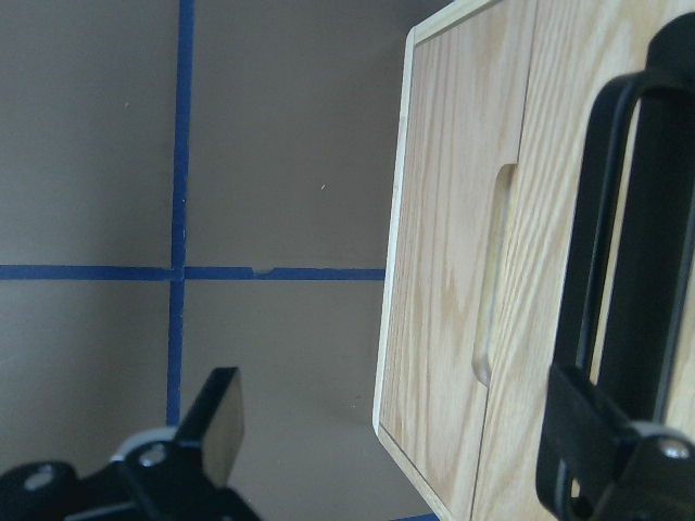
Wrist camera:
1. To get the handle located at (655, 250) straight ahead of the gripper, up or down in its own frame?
up
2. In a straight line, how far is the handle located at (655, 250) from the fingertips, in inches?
3.7
